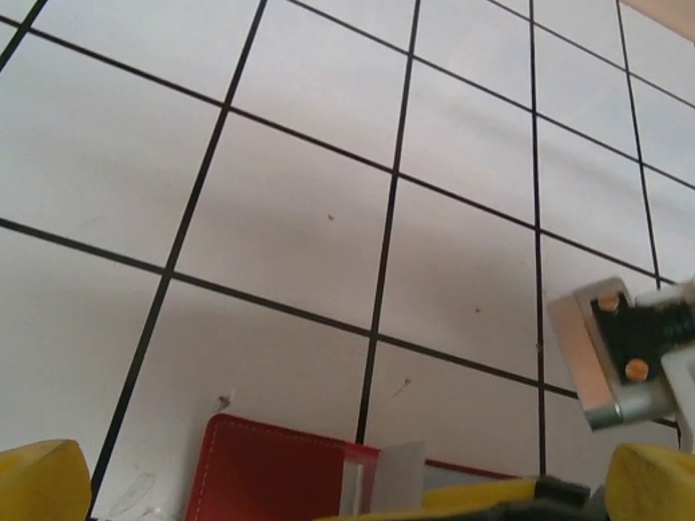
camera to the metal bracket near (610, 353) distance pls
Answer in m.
roughly 0.142 meters
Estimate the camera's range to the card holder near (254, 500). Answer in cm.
roughly 20.1 centimeters
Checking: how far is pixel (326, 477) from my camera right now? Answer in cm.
roughly 21.5 centimeters
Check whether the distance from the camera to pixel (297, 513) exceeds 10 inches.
nope
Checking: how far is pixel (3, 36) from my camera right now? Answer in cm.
roughly 24.5 centimeters
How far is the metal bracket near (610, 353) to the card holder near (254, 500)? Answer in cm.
roughly 14.0 centimeters
